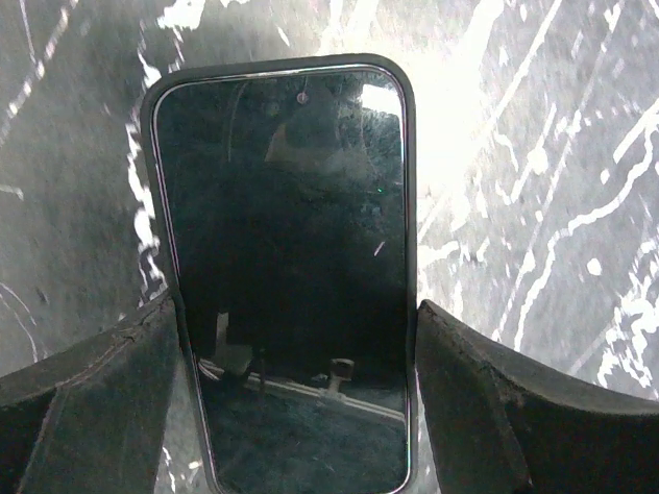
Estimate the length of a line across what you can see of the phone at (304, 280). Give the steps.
Real size: about 7.2 cm
Edge pixels: (170, 290), (415, 272)
Size in pixels = sqrt((415 - 170)^2 + (290 - 272)^2) = 246 px
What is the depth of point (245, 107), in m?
0.12
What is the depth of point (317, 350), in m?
0.14
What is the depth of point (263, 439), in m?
0.15
